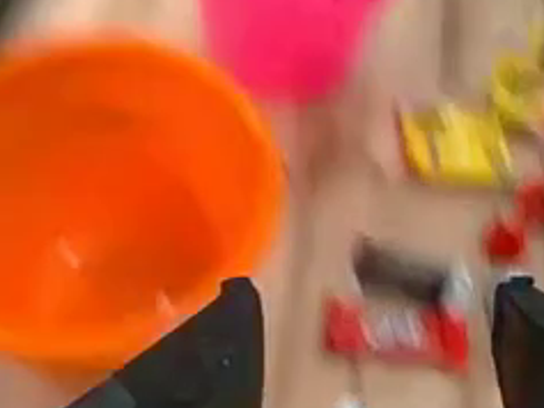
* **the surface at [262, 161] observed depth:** 33.4 cm.
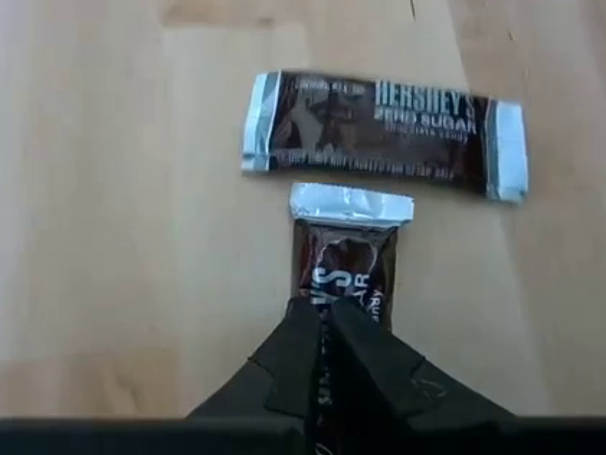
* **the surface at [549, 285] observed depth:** 11.3 cm.
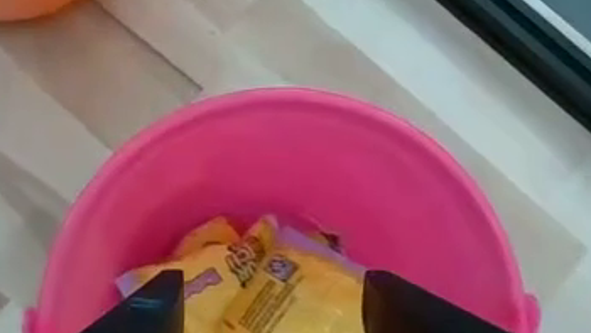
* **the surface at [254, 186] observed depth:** 24.0 cm.
